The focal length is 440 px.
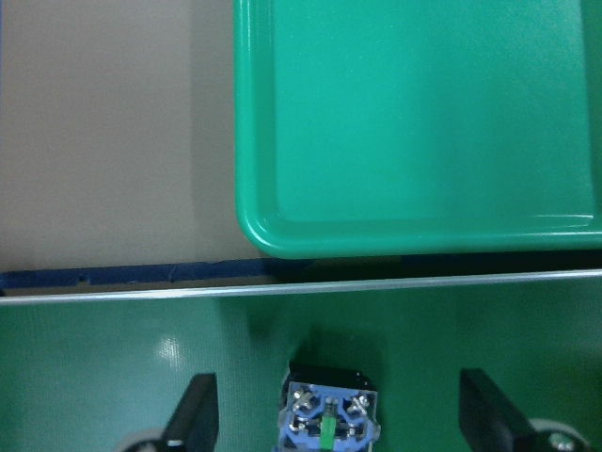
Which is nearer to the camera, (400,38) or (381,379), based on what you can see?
(381,379)

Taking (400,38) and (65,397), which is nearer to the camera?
(65,397)

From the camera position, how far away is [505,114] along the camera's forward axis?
26.0 cm

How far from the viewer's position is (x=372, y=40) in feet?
0.855

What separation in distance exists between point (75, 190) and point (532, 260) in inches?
10.56

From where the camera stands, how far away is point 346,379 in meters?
0.179

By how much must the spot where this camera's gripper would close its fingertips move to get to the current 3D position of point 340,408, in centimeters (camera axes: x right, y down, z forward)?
(0.3, 1.4, 1.2)

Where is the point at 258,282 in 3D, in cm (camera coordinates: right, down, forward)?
(-2.6, 3.2, 25.2)

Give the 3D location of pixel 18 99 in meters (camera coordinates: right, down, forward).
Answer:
(-0.168, -0.075, 0.256)

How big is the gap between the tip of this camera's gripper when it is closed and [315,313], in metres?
0.033

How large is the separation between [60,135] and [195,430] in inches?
8.19

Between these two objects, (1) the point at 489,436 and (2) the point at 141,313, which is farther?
(2) the point at 141,313

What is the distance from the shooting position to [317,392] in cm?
17.2

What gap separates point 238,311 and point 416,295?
0.076 metres

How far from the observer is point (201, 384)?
0.137m

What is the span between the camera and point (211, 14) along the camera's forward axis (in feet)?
0.859

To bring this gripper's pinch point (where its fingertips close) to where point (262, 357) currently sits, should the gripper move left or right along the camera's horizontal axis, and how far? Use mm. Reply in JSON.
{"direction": "left", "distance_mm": 28}

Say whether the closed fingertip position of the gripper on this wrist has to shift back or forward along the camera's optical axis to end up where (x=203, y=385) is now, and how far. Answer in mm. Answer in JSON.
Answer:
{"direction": "back", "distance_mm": 23}

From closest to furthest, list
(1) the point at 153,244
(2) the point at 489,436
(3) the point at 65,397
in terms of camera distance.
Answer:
1. (2) the point at 489,436
2. (3) the point at 65,397
3. (1) the point at 153,244

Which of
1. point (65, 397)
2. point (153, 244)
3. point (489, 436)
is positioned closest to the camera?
point (489, 436)

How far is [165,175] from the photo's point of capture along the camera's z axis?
256mm

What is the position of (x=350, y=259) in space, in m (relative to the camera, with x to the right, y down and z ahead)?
(0.027, 0.019, 0.251)

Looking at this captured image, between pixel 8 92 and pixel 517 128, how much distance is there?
302 millimetres

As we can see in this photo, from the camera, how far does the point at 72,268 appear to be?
0.251 meters

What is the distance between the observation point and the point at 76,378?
17.9 centimetres

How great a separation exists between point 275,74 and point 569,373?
0.697ft

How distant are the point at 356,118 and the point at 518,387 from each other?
0.531 ft
